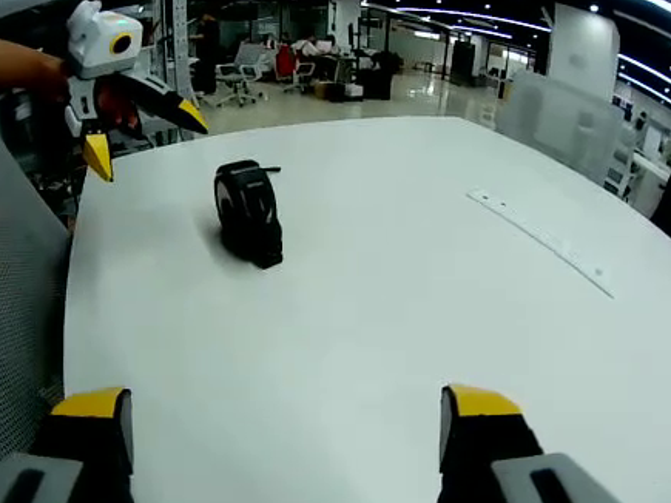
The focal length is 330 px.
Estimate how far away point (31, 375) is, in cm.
19.9
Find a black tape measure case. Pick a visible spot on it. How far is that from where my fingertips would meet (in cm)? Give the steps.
Where the fingertips would meet: pixel (298, 387), depth ≈ 12.5 cm
Black tape measure case: pixel (242, 187), depth ≈ 30.4 cm
Forward = object depth − fingertip depth = 30.4 − 12.5 = 17.9 cm
Right of the fingertips ≈ -4.7 cm
Down from the fingertips ≈ -11.0 cm
Distance = √(forward² + right² + down²) = √(17.9² + (-4.7)² + (-11.0)²) = 21.5 cm
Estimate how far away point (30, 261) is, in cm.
27.0
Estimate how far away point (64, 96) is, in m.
0.27
